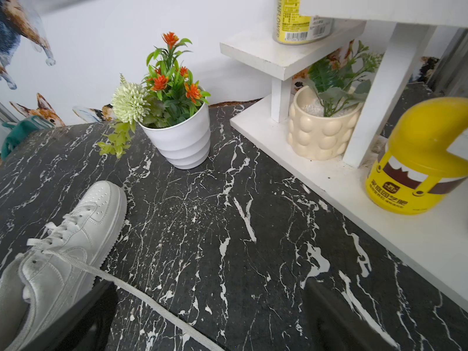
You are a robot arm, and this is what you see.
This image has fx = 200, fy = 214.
The sneaker at pixel (73, 243) lies at roughly 281 mm from the camera.
The yellow container at pixel (423, 170) lies at roughly 194 mm from the camera.
Horizontally, the yellow container at pixel (423, 170) is offset from the gripper to the right.
In this image, the sneaker at pixel (73, 243) sits on the gripper's left.
